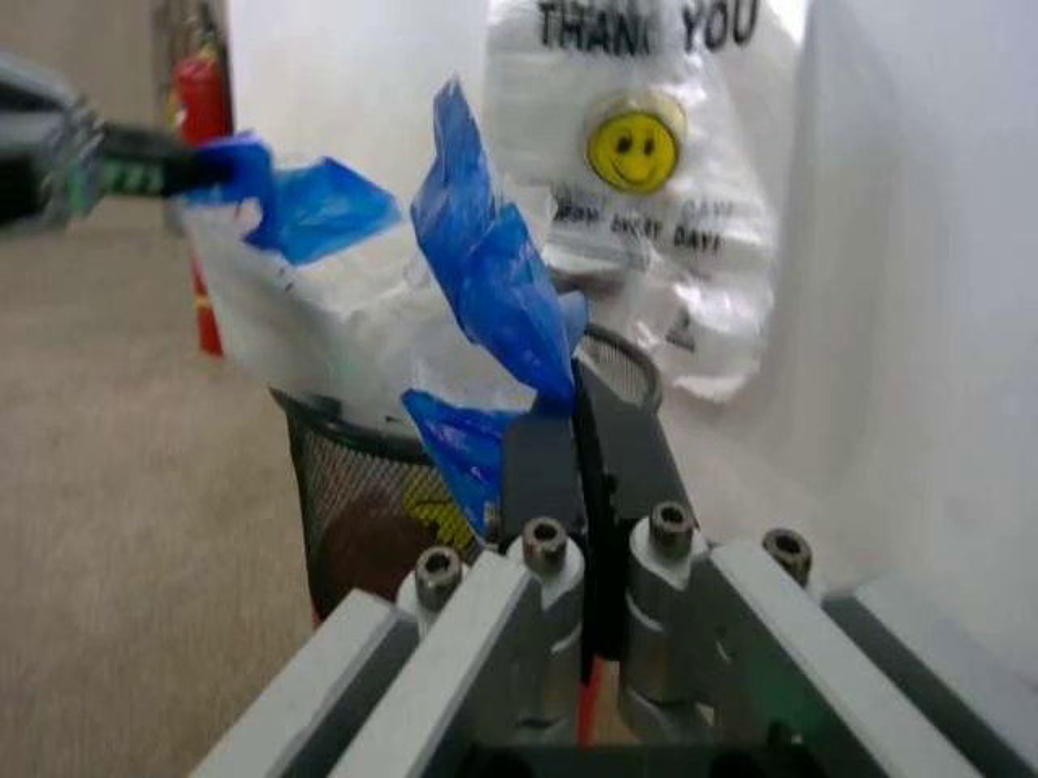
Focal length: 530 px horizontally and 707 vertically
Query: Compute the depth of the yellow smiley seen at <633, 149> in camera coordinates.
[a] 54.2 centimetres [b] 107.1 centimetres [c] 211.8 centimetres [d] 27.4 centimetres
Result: a
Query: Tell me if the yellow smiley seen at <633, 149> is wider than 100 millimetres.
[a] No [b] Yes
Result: a
